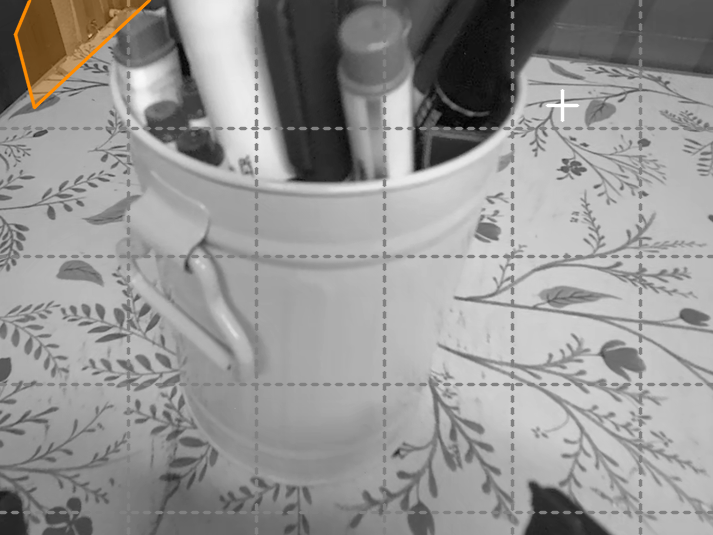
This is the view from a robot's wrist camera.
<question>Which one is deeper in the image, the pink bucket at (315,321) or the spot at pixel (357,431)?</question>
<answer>The spot at pixel (357,431).</answer>
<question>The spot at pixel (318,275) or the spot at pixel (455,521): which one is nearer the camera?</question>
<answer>The spot at pixel (318,275).</answer>
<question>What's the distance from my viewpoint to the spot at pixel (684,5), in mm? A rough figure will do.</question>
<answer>385 millimetres.</answer>
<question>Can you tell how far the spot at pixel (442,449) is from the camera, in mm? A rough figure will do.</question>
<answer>182 millimetres.</answer>
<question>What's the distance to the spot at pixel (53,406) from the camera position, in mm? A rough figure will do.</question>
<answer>170 millimetres.</answer>
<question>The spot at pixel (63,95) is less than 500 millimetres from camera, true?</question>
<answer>Yes.</answer>
